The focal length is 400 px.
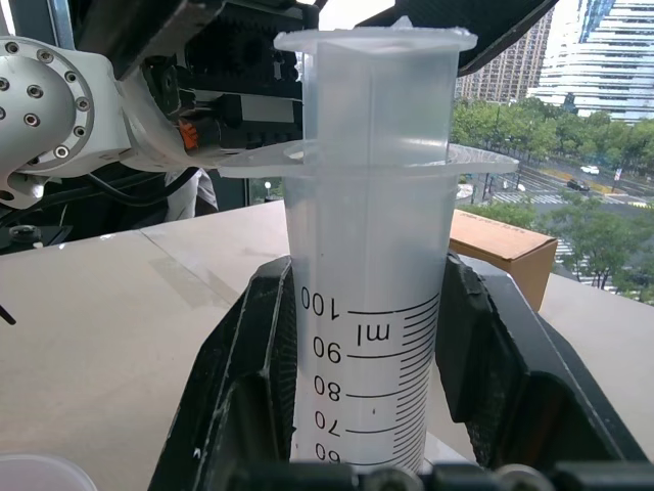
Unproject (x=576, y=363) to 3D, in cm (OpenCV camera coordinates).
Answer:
(3.9, 1.8, 6.0)

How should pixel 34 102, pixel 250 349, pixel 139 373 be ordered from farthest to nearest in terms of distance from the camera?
pixel 139 373 > pixel 34 102 > pixel 250 349

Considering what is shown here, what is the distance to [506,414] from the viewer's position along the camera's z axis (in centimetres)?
6.2

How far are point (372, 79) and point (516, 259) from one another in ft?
0.997

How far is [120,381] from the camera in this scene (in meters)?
0.314

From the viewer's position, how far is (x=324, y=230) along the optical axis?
0.075m

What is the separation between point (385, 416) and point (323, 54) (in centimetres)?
7.3

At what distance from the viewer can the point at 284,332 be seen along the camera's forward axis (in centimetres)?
7.5

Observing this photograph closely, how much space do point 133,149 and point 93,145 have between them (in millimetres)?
18

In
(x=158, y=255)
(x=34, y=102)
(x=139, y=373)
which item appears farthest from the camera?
(x=158, y=255)

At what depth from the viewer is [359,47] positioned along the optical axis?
0.065m

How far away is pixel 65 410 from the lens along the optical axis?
0.285m

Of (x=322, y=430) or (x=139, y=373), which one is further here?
(x=139, y=373)

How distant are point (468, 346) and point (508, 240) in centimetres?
31.6

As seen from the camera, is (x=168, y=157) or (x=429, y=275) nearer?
(x=429, y=275)

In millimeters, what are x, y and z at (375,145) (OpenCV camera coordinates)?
(9, -17, 69)

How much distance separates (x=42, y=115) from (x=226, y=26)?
0.349 ft

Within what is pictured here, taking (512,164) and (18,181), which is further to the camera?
(18,181)

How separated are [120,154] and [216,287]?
269 millimetres

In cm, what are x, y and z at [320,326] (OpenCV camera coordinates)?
(0.0, 1.6, 8.1)

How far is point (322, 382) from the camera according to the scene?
0.282 ft

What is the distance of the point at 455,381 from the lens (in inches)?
2.98

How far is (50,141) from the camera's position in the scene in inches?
6.74
